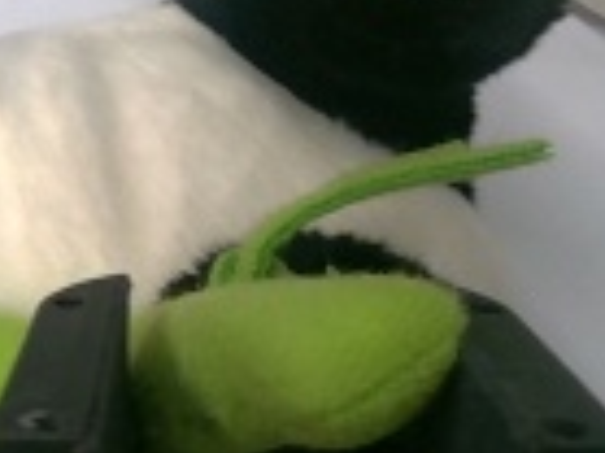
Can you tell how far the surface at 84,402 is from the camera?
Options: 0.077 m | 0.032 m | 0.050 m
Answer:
0.077 m
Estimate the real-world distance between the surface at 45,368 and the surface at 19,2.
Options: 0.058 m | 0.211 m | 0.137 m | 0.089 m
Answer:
0.211 m
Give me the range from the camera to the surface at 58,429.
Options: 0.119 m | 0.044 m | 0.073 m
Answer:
0.073 m
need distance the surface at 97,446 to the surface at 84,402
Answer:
0.005 m
